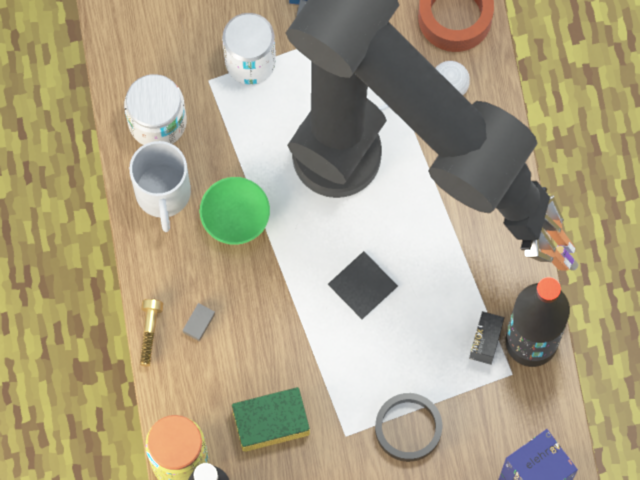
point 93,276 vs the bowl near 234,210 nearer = the bowl near 234,210
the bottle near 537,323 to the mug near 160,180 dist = 0.62 m
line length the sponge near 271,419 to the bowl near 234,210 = 0.32 m
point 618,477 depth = 4.53 m
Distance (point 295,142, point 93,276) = 1.06 m
